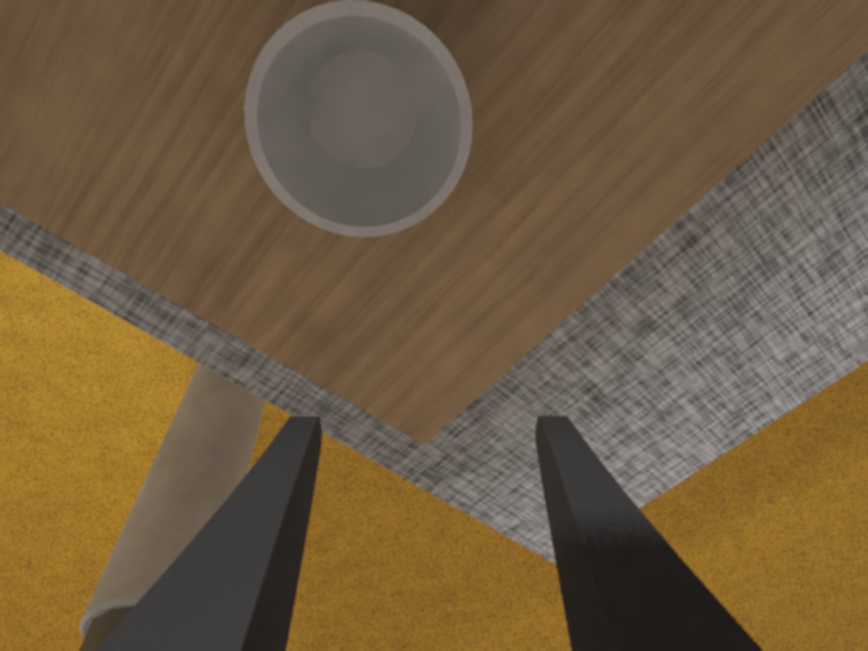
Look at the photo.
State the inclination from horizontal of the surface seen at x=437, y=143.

66 deg

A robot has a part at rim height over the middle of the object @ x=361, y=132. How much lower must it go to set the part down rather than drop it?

3.7 centimetres

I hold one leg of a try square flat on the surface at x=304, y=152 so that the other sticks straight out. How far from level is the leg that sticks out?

30 deg

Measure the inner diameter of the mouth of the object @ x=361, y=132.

7.6 centimetres

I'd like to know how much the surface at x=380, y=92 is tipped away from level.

0 deg

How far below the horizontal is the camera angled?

57 deg

